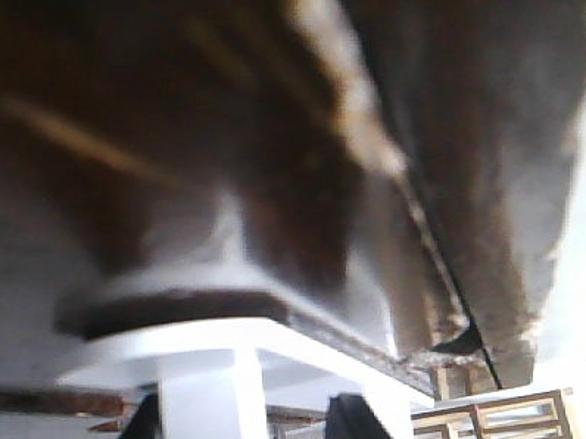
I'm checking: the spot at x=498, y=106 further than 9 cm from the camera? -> No.
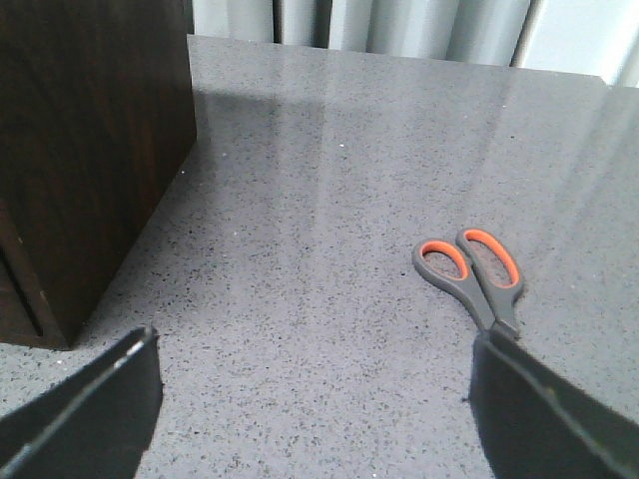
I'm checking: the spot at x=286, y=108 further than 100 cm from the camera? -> No.
